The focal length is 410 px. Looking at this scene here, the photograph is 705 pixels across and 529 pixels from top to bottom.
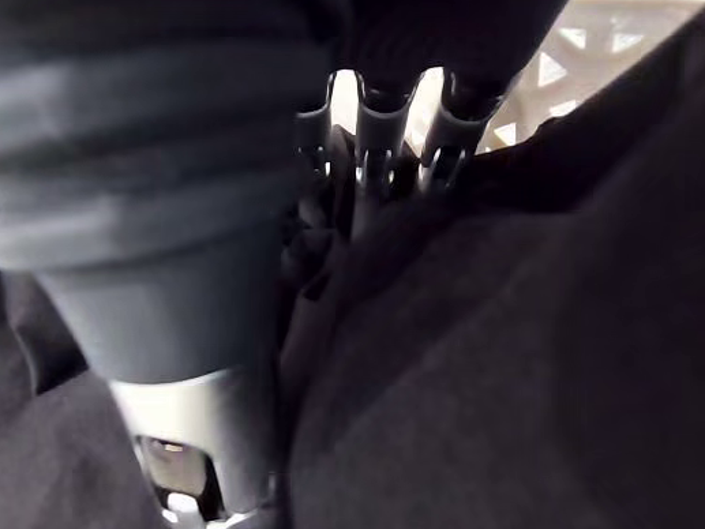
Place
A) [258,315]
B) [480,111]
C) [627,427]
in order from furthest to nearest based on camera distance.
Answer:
[480,111] → [627,427] → [258,315]

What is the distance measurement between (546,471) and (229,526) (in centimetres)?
6.8

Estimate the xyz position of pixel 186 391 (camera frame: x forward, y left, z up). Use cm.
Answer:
(6.2, 2.6, -2.0)

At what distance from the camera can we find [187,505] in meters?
0.066

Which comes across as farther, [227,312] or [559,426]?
[559,426]

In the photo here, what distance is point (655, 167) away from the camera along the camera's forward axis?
92 mm

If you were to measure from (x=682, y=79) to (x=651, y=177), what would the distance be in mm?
27

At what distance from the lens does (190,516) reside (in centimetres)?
6.6

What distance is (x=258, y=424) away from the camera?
0.219ft

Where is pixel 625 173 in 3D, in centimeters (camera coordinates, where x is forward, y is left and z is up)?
(9.9, -6.1, 2.0)

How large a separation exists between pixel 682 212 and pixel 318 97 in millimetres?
76

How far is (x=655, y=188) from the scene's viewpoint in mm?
91

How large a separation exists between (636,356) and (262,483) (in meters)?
0.080

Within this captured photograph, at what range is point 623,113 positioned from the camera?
11.4 cm

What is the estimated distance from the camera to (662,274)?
3.51 inches

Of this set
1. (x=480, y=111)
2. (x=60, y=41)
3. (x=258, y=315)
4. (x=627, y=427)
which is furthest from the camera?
(x=480, y=111)

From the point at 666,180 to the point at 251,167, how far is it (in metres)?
0.084

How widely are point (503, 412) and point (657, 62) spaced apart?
9.2cm

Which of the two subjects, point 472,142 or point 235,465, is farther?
point 472,142

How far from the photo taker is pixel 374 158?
0.411 ft

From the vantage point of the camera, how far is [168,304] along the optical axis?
0.182ft

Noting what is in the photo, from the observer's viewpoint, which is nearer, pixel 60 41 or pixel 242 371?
pixel 60 41

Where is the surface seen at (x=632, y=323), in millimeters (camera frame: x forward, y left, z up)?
(92, -60, -13)
